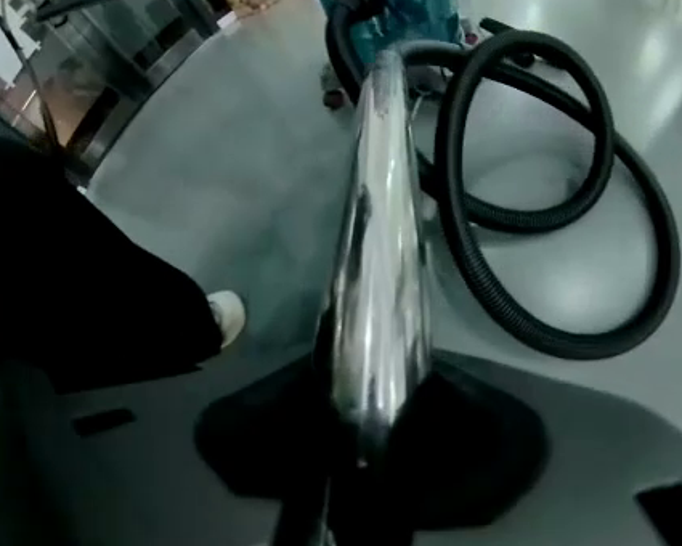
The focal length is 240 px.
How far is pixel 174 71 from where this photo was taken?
4.732 ft

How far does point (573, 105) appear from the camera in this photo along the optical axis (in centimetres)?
23.2

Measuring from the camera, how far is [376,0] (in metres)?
0.248

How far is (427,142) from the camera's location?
1.457 ft

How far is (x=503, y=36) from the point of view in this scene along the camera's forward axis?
19.2 cm

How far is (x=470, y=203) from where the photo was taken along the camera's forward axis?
12.27 inches

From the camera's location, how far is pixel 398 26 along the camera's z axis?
11.98 inches

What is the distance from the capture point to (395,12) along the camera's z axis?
27.7 cm

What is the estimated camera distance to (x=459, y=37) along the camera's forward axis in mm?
352
